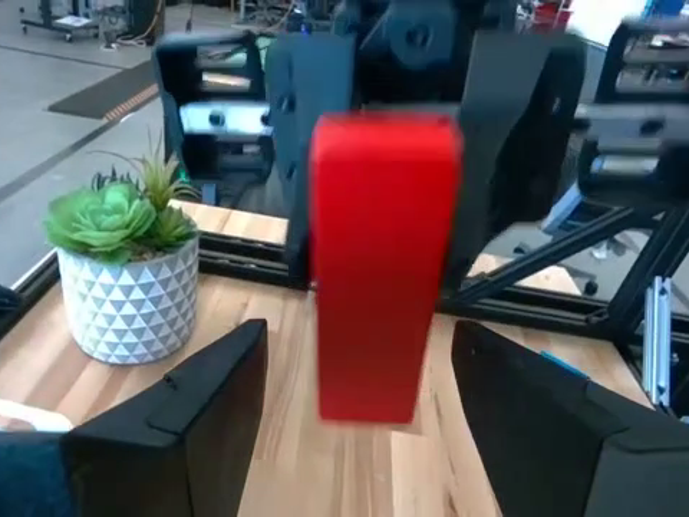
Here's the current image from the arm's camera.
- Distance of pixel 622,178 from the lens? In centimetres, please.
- 16.1 centimetres.
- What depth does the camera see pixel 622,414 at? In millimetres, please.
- 67 millimetres.
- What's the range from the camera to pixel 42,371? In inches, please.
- 17.5 inches.
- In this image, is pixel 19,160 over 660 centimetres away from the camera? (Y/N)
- N.
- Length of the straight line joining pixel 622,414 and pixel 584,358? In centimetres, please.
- 61.5 centimetres.
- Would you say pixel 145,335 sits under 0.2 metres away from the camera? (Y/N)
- N.
